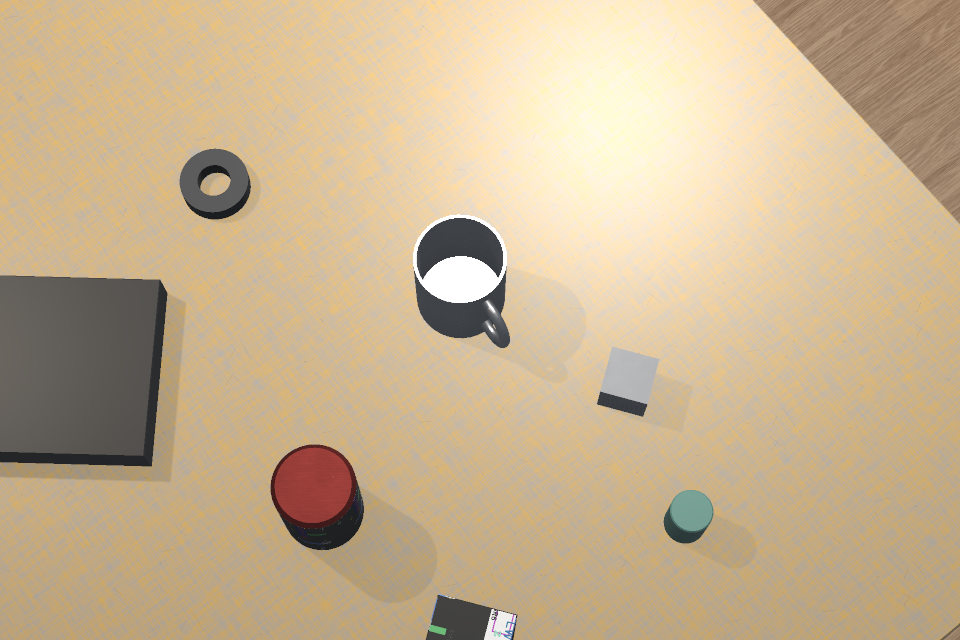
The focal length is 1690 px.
<question>Range to the spot at (148, 74) (m)?</question>
<answer>1.69</answer>
<question>Please compute the straight-line distance between the mug at (462, 273) and the cylinder at (688, 516). I need it in m.</question>
<answer>0.32</answer>
<question>How far from the camera would you say the can at (317, 496) is (m)?</question>
<answer>1.45</answer>
<question>Calculate the distance from the spot at (23, 166) to the can at (317, 496). I need it in m.</question>
<answer>0.48</answer>
